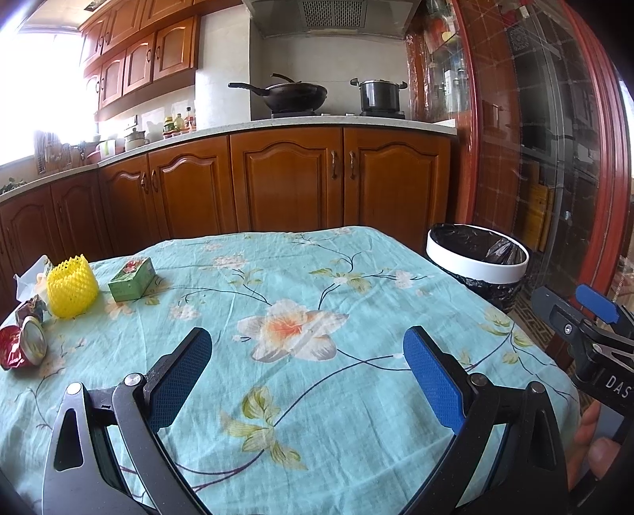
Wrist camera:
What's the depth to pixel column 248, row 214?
101.3 centimeters

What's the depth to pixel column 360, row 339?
21.7 centimeters

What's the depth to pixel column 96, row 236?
102.9 centimeters

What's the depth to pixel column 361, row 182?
90.9 centimeters

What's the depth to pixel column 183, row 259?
40.7 centimeters

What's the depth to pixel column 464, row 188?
82.0 centimeters

